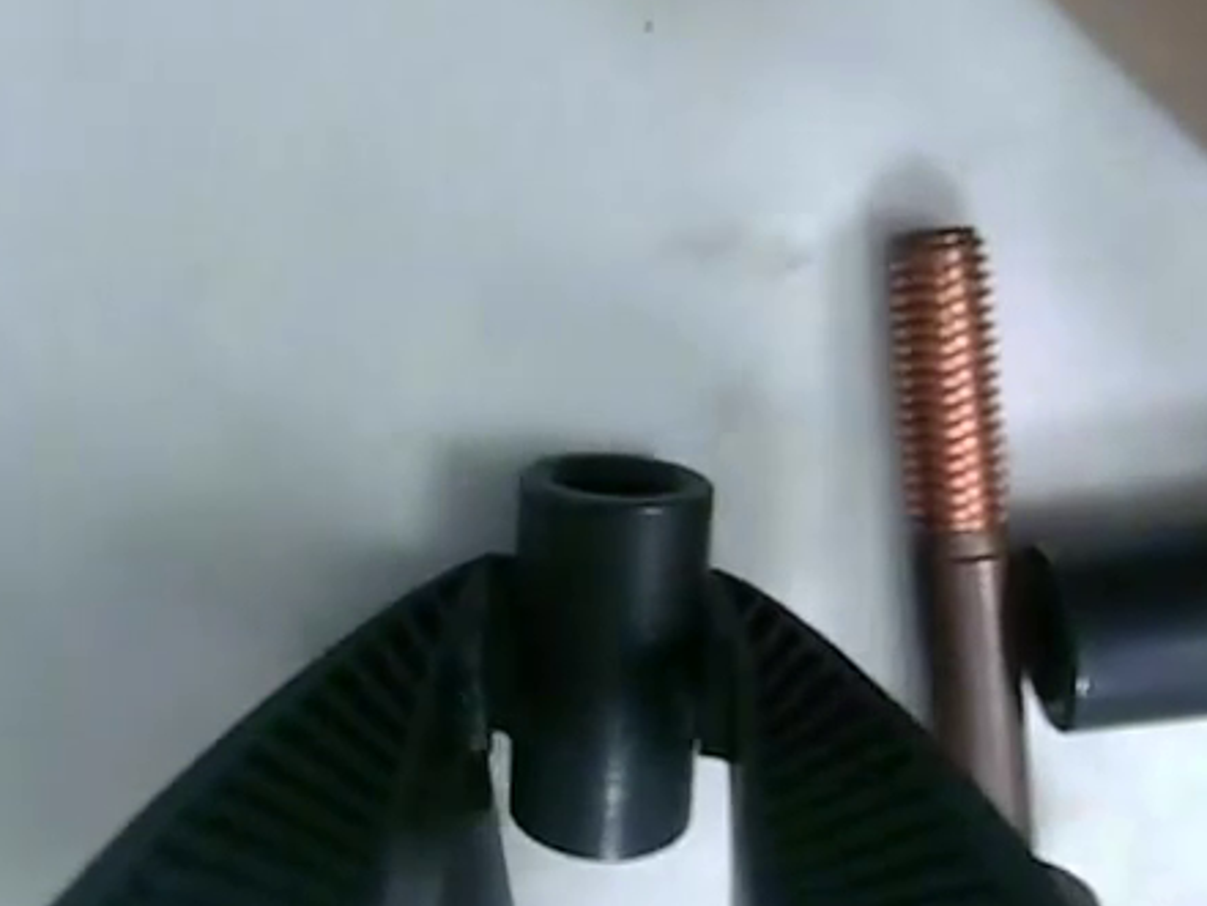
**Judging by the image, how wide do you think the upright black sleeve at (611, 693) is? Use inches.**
A gripper closing on the upright black sleeve at (611, 693) needs an opening of about 0.7 in.

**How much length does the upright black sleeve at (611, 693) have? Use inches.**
Along its longest axis, the upright black sleeve at (611, 693) measures 1.5 in.

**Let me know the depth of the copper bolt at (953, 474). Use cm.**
The copper bolt at (953, 474) appears at a camera distance of 11.1 cm.

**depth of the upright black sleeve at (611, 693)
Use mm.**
In this image, the depth of the upright black sleeve at (611, 693) is roughly 114 mm.

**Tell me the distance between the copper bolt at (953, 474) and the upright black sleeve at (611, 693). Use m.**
In the real scene, the copper bolt at (953, 474) and the upright black sleeve at (611, 693) are separated by 0.037 m, point to point.

